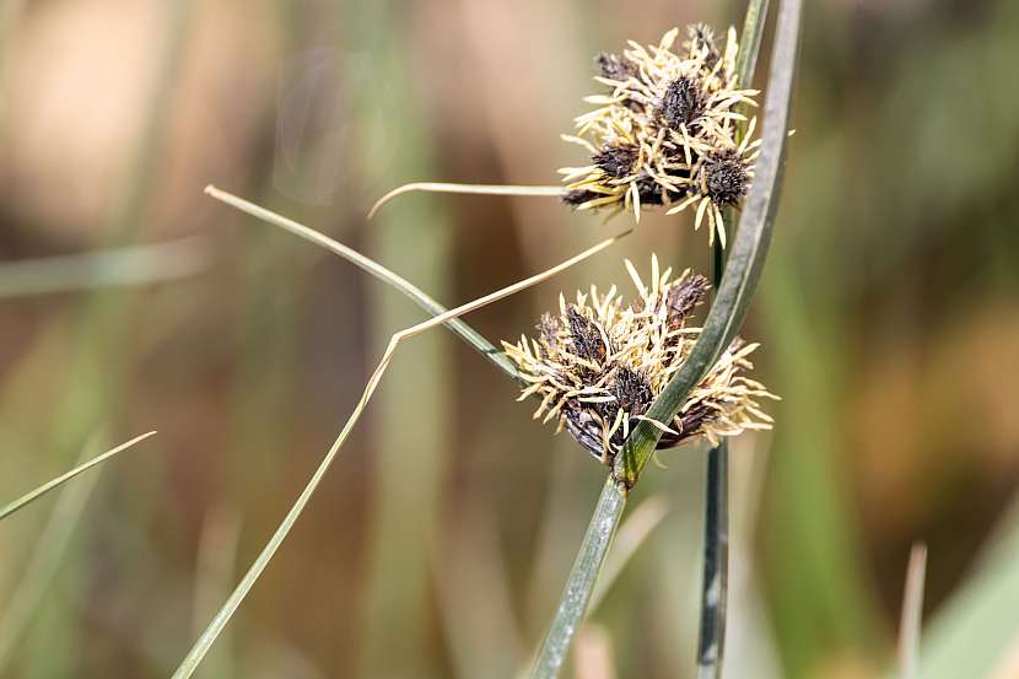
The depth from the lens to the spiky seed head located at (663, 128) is 11.6cm.
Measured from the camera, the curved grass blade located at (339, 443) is 11.2cm away.
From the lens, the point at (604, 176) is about 11.8cm away.
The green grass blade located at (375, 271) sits 11.8cm from the camera.
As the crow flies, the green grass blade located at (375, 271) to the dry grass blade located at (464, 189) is 1.3cm.
